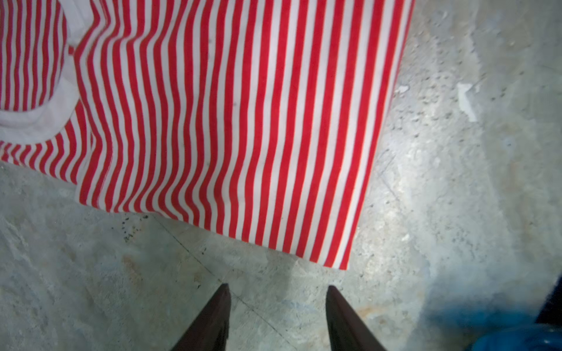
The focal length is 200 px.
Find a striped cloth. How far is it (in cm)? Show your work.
Pixel: (233, 107)
Opposite edges: (74, 59), (378, 135)
Apparent size = √((378 − 74)² + (135 − 59)²) = 313 px
Actual size ≈ 21.1 cm
Distance = focal length × actual size ÷ apparent size = 200 × 21.1 ÷ 313 = 13.5 cm
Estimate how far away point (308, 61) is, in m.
0.113
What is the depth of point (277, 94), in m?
0.119
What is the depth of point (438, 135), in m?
0.117
